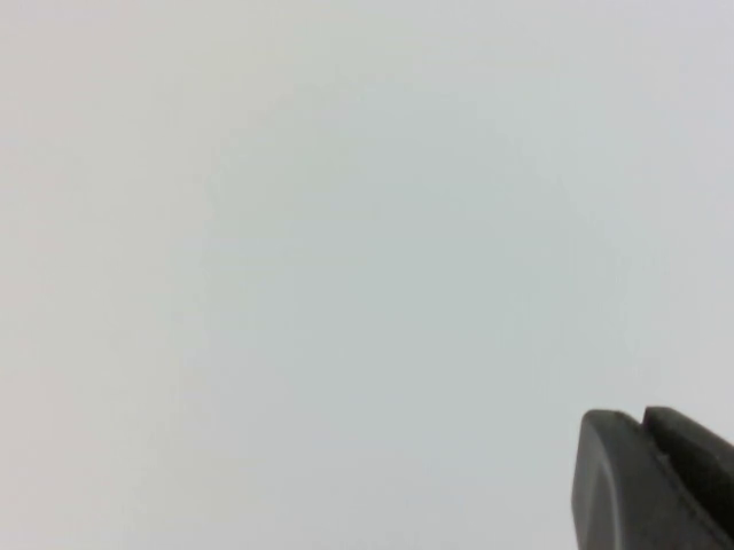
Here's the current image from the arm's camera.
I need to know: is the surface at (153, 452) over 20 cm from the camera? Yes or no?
yes

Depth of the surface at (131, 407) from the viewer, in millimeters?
432 mm

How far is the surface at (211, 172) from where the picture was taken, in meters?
0.421 m

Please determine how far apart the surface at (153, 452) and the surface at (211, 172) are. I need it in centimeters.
17.6 cm

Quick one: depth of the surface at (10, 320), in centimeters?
43.0 cm

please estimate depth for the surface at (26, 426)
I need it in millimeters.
434 mm

